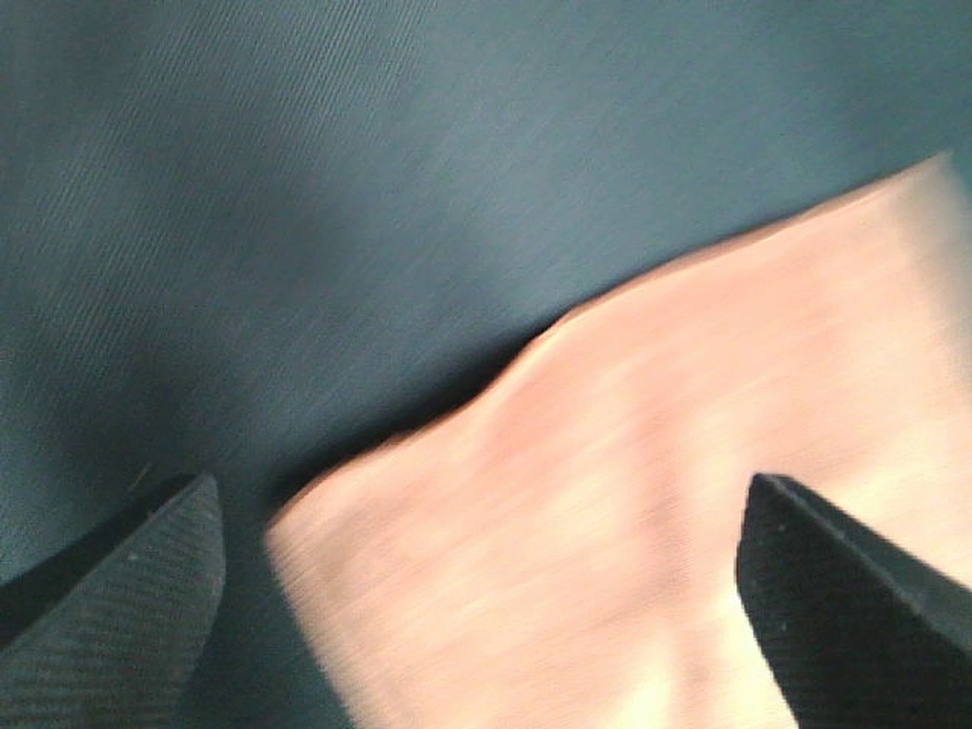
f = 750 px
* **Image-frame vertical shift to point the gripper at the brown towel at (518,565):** down
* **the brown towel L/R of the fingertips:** right
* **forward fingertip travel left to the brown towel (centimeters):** 11.8
